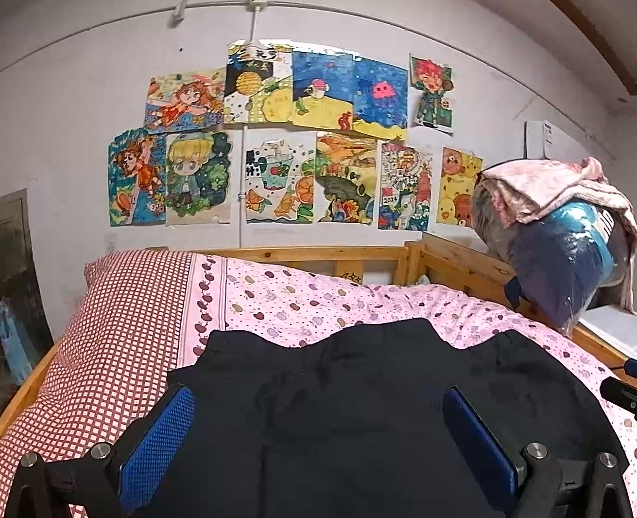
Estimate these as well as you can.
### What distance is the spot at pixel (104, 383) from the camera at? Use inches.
~10.1 inches

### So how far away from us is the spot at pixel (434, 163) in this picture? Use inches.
~47.0 inches

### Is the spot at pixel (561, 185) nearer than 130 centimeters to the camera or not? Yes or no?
yes

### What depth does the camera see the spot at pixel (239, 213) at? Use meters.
~1.058 meters

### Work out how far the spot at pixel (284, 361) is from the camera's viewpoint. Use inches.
~10.6 inches

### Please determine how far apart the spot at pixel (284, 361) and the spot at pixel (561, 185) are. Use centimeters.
~72.1 centimeters

